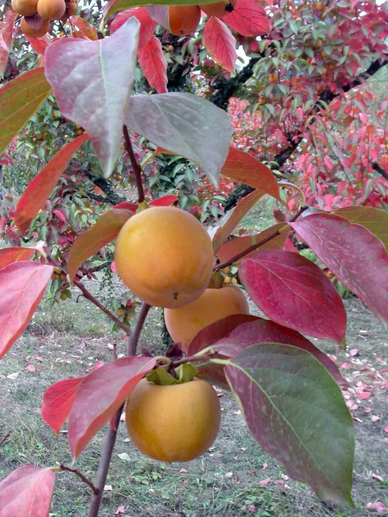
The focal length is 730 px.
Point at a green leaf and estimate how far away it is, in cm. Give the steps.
Location: (297, 415)
Endpoints: (250, 346), (351, 506)
Span in the image = √((351 - 250)² + (506 - 346)²) = 189 px
Real span ≈ 12.6 cm
Distance = focal length × real span / span in the image = 730 × 12.6 / 189 = 48.7 cm
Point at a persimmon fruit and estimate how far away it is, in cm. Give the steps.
Location: (164, 257)
Endpoints: (137, 213), (192, 300)
Span in the image = √((192 - 137)² + (300 - 213)²) = 103 px
Real span ≈ 7.2 cm
Distance = focal length × real span / span in the image = 730 × 7.2 / 103 = 51.0 cm
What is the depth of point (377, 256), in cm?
55.7
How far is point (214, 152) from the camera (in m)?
0.463
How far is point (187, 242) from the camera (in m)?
0.508
